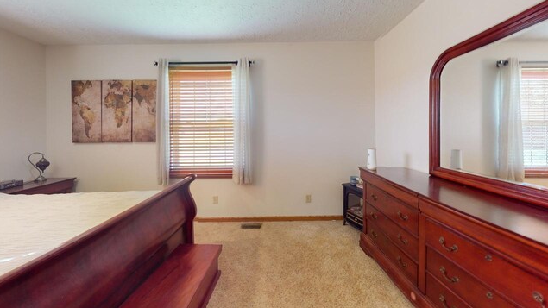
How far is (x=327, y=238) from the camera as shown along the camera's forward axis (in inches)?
101

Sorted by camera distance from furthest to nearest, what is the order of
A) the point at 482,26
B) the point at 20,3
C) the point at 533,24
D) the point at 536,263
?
1. the point at 20,3
2. the point at 482,26
3. the point at 533,24
4. the point at 536,263

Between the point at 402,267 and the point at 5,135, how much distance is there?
14.7ft

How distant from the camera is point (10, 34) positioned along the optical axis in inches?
103

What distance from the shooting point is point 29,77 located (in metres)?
2.82

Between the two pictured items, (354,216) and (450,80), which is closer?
(450,80)

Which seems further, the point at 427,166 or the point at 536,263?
the point at 427,166

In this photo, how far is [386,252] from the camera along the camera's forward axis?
1889 mm

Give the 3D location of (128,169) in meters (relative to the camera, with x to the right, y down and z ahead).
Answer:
(-2.11, 0.22, 3.09)

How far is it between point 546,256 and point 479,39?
4.95 ft

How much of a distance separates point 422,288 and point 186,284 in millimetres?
1546

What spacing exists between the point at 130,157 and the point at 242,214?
1813mm

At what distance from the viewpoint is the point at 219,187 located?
313 centimetres

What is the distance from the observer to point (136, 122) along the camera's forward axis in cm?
303

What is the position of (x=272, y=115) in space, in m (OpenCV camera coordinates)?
(-0.03, -0.56, 3.07)

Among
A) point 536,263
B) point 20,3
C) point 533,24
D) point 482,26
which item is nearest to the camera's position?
point 536,263

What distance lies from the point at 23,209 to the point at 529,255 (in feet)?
9.37

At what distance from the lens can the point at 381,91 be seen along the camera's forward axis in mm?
2920

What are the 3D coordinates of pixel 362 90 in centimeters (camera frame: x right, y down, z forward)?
(127, -91, 306)

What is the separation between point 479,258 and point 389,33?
2.66 m

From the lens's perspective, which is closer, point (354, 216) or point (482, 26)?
point (482, 26)

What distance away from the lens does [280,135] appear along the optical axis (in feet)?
10.1

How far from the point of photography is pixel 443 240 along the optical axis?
128cm
